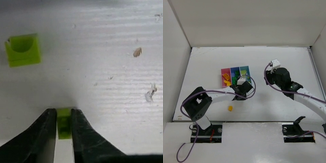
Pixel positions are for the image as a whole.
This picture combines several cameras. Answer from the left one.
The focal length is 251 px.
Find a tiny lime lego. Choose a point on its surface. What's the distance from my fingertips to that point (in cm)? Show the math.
Where the fingertips would meet: pixel (61, 113), depth ≈ 14.9 cm
Tiny lime lego: pixel (64, 122), depth ≈ 14.7 cm
Ahead = object depth − fingertip depth = 14.7 − 14.9 = -0.2 cm
Right of the fingertips ≈ 0.2 cm
Down from the fingertips ≈ 0.5 cm
Straight-line distance = √(ahead² + right² + down²) = √((-0.2)² + 0.2² + 0.5²) = 0.6 cm
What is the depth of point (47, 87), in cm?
14.5
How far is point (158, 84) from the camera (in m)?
0.148
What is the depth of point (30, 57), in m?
0.122
